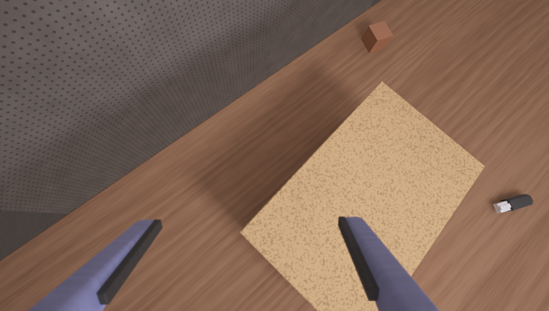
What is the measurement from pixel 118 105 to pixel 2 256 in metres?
0.875

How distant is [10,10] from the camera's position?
37.2 centimetres

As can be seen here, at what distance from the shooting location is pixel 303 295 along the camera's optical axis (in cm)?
19.8

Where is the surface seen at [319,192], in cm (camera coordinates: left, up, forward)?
(-4.0, -3.3, 22.1)

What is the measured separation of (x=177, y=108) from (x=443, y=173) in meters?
0.827

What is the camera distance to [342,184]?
0.739ft

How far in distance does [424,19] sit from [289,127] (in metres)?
0.308

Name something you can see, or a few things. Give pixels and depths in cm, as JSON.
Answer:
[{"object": "box", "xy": [371, 183], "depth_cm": 22.8}, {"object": "plug", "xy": [513, 203], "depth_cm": 32.7}, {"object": "cube", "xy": [377, 36], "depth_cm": 36.3}]

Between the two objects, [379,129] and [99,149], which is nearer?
[379,129]

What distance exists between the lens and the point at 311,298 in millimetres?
198

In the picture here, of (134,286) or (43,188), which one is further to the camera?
(43,188)

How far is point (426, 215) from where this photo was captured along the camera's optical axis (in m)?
0.224

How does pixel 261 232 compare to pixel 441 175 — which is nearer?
pixel 261 232

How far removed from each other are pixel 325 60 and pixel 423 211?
25.4cm

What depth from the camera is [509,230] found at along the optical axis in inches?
13.06

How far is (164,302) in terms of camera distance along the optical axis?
275 millimetres

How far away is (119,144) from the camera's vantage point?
0.809m

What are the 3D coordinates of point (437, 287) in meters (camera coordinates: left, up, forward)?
(-0.200, -0.162, 0.304)
